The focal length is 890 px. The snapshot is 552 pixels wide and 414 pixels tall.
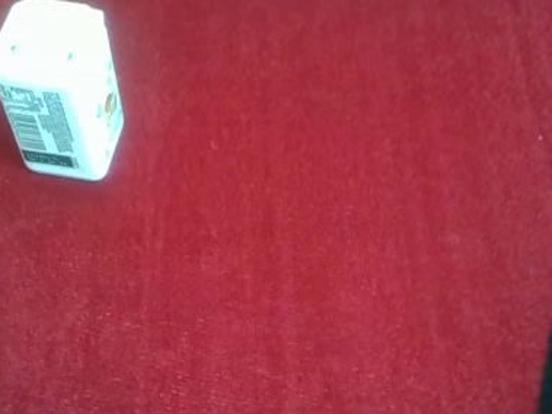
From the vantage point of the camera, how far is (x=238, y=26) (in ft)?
1.601

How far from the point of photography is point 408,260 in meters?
0.413

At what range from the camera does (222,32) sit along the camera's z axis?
48.5 centimetres

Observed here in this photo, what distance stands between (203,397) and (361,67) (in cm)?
19.7

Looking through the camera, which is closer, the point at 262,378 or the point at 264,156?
the point at 262,378

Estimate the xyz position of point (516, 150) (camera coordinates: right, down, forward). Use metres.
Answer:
(0.118, -0.028, 0.447)

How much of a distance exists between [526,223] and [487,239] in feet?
0.069

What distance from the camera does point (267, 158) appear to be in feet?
1.447

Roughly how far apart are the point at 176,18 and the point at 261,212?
0.440 ft

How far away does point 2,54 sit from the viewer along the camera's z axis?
1.219 ft

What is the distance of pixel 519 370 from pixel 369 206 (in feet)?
0.327

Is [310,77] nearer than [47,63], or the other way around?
[47,63]

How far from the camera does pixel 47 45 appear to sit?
37.4cm

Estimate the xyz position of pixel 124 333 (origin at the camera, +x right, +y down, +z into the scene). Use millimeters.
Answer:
(-67, 55, 390)

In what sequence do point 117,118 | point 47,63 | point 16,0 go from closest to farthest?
point 47,63, point 117,118, point 16,0

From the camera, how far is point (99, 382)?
378 millimetres

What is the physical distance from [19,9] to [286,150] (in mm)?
143

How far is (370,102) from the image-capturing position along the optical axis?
46.1 centimetres

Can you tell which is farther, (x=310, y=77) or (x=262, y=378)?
(x=310, y=77)

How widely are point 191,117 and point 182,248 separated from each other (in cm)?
7.7

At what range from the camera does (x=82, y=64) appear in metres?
0.372

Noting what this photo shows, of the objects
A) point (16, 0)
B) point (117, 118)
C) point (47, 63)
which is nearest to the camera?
point (47, 63)

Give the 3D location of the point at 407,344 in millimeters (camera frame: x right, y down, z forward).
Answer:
(56, 59, 391)
